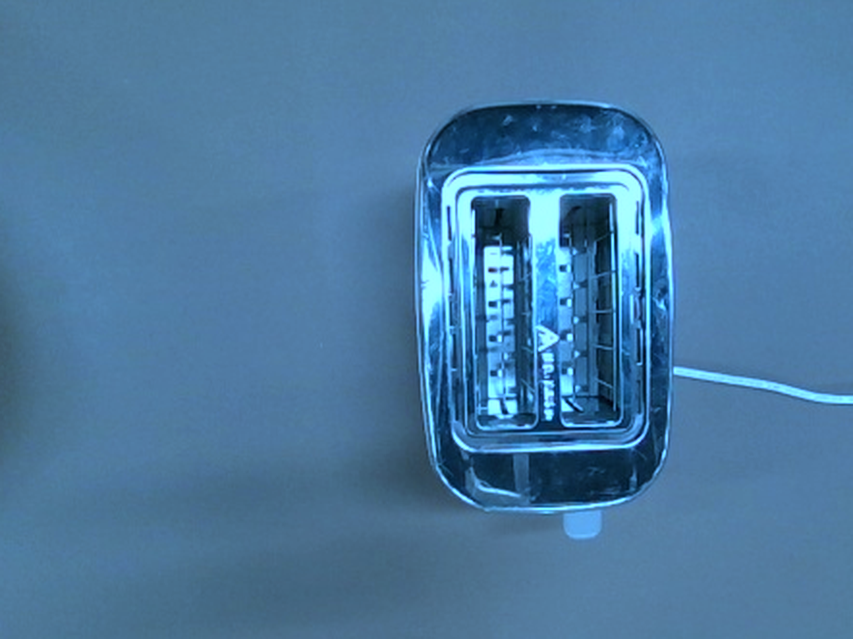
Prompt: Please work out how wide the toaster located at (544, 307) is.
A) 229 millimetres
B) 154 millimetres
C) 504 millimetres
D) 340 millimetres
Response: B

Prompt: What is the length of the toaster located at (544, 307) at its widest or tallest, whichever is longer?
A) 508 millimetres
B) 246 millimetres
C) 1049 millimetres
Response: B

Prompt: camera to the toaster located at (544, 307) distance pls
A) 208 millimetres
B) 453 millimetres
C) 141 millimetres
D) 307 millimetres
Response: B

